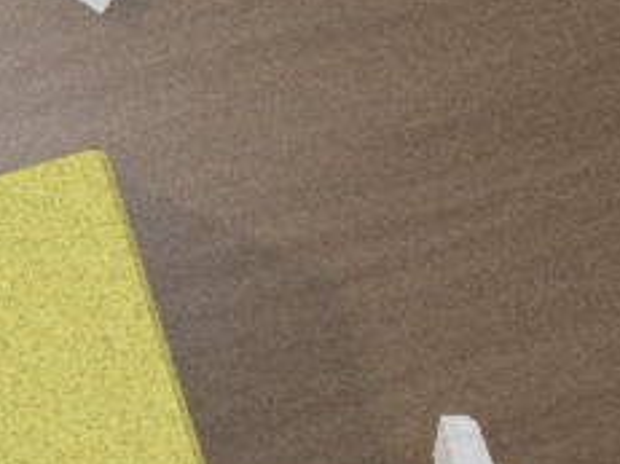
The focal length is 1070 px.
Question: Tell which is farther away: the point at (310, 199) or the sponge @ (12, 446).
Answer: the point at (310, 199)

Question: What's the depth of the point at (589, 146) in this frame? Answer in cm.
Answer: 28.5 centimeters

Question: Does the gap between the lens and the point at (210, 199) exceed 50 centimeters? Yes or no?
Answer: no

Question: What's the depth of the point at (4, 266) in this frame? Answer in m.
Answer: 0.225 meters

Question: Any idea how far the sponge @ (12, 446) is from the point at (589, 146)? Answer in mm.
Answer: 164 millimeters

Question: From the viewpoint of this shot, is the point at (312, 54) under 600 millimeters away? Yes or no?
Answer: yes

